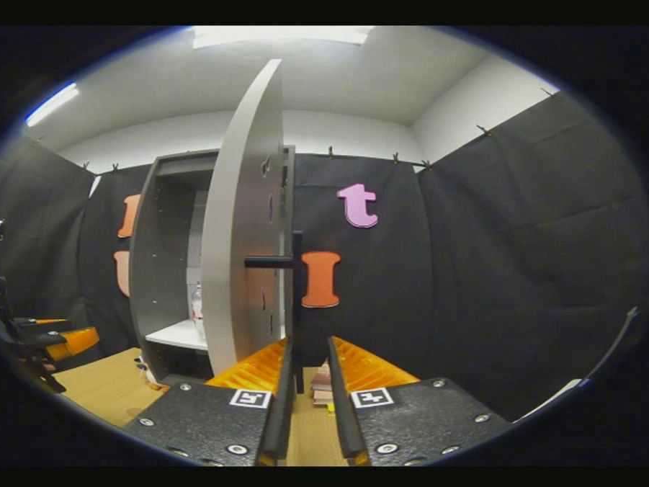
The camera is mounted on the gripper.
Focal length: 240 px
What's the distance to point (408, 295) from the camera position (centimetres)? About 108.3 centimetres.
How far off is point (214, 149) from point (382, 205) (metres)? That's roughly 0.888 metres.
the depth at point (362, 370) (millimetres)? Estimated at 95 millimetres.
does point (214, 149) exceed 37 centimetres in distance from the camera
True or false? True
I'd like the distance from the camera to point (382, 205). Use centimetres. That's 118.6 centimetres.
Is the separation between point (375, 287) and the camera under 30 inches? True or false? False
